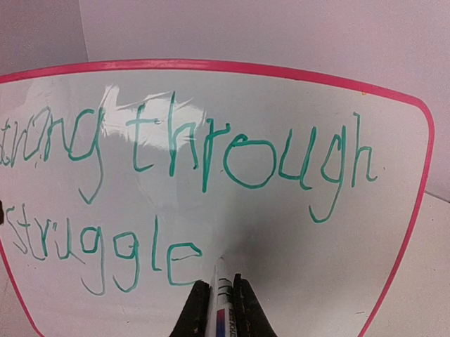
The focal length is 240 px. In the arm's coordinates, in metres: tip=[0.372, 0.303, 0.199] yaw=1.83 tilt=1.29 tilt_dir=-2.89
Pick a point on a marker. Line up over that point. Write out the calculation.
Marker: at (221, 324)
Going straight down, the gripper lands at: (225, 290)
Gap right in the picture ≈ -0.003 m
Gap up in the picture ≈ -0.020 m
Picture right, in the arm's axes = (cos(yaw), sin(yaw)) = (cos(1.83), sin(1.83)) = (-0.256, 0.967)
Picture up, in the arm's axes = (-sin(yaw), cos(yaw)) = (-0.967, -0.256)
Move = gap right × picture right + gap up × picture up = -0.003 × (-0.256, 0.967) + (-0.020) × (-0.967, -0.256) = (0.020, 0.002) m
New position = tip + move = (0.372, 0.303) + (0.020, 0.002) = (0.392, 0.305) m
Distance to move = √(0.020² + 0.002²) = 0.02010 m
Lined up to begin with (within 0.02 m)? 0.02010 ≥ 0.02, so no
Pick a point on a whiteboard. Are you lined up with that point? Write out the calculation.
Whiteboard: at (145, 170)
Going straight down, the gripper lands at: (225, 290)
Gap right in the picture ≈ -0.046 m
Gap up in the picture ≈ 0.065 m
Picture right, in the arm's axes = (cos(yaw), sin(yaw)) = (cos(1.83), sin(1.83)) = (-0.256, 0.967)
Picture up, in the arm's axes = (-sin(yaw), cos(yaw)) = (-0.967, -0.256)
Move = gap right × picture right + gap up × picture up = -0.046 × (-0.256, 0.967) + 0.065 × (-0.967, -0.256) = (-0.051, -0.061) m
New position = tip + move = (0.372, 0.303) + (-0.051, -0.061) = (0.321, 0.242) m
Distance to move = √((-0.051)² + (-0.061)²) = 0.080 m
Lined up (within 0.02 m)? 0.080 ≥ 0.02, so no
